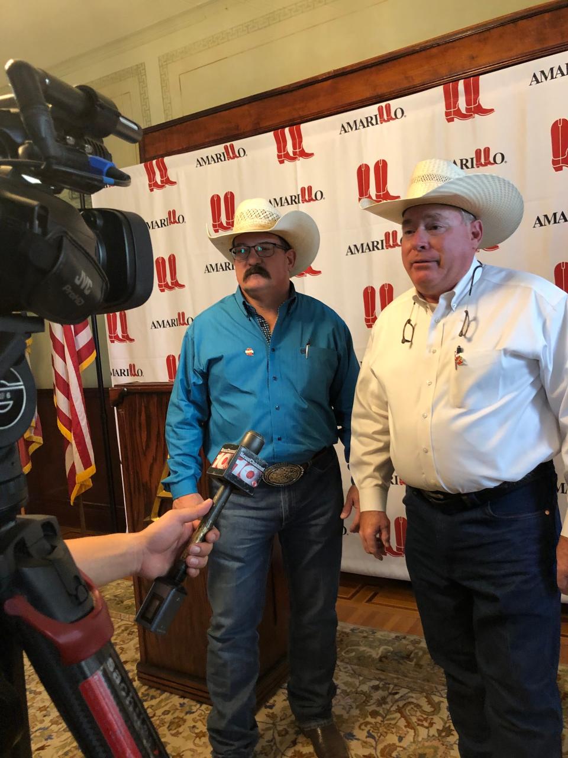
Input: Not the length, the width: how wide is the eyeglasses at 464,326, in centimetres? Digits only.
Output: 13
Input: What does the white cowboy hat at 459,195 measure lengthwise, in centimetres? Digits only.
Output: 37
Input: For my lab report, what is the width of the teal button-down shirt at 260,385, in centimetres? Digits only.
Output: 53
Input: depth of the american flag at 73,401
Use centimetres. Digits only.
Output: 334
